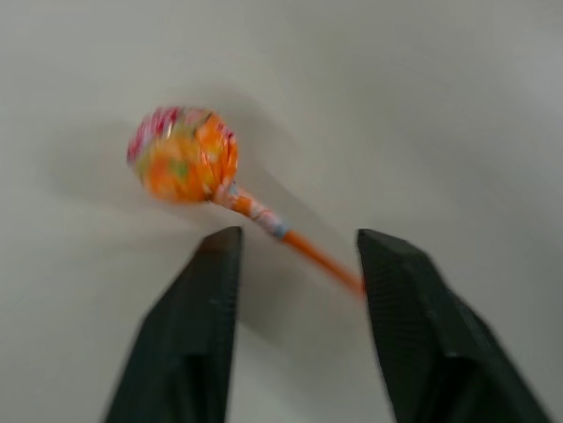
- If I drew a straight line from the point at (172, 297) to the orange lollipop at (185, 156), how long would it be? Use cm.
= 3.5
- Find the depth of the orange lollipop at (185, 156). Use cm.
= 9.1
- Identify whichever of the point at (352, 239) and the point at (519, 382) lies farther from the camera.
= point at (352, 239)
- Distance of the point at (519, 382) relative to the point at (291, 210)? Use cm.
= 6.7
